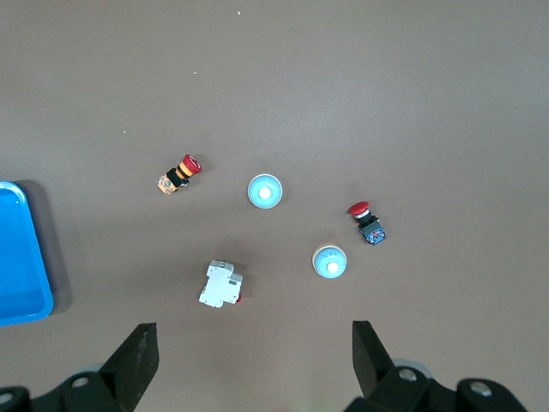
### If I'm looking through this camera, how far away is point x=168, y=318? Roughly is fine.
65cm

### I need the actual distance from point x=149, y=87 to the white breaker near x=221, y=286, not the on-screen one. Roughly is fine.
38cm

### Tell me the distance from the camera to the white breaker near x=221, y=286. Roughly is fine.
61cm

